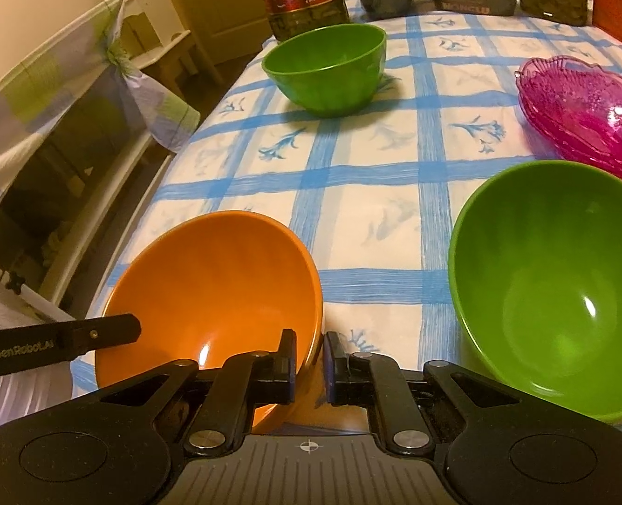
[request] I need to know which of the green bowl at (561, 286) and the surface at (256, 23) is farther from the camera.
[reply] the surface at (256, 23)
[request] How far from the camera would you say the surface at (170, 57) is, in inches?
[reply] 52.3in
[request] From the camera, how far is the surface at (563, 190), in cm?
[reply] 17.3cm
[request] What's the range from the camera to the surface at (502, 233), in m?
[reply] 0.191m
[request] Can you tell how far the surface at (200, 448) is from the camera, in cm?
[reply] 5.2cm
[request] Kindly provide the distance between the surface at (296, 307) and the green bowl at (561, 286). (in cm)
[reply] 17.5cm
